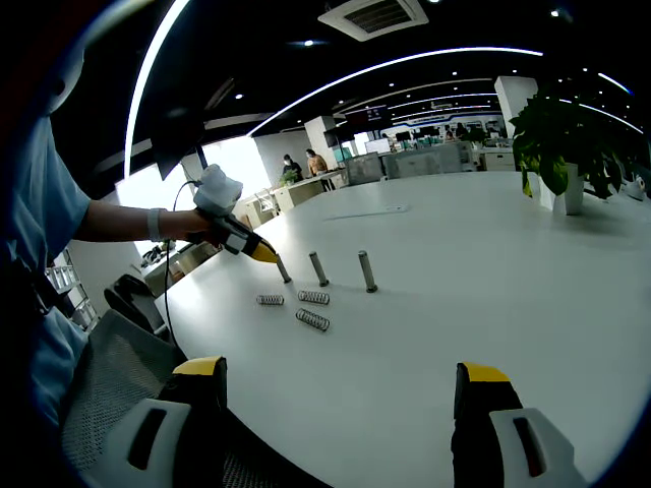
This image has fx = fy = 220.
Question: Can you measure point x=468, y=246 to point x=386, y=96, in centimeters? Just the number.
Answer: 562.3

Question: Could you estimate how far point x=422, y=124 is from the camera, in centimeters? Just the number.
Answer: 480.7

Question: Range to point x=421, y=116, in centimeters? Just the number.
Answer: 476.6

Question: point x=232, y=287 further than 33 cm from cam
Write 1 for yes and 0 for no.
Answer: 1

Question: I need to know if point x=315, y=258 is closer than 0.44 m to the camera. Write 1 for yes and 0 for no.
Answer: 1

